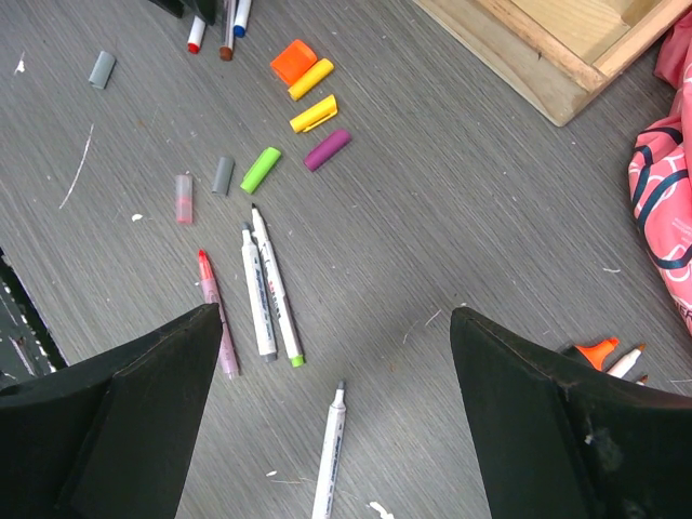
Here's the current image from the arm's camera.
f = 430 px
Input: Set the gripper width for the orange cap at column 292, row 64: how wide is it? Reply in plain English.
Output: The physical width of the orange cap at column 292, row 64 comes out to 3.4 centimetres.
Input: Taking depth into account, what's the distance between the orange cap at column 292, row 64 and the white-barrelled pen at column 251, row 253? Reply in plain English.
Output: Measured point to point, the orange cap at column 292, row 64 and the white-barrelled pen at column 251, row 253 are 15.9 centimetres apart.
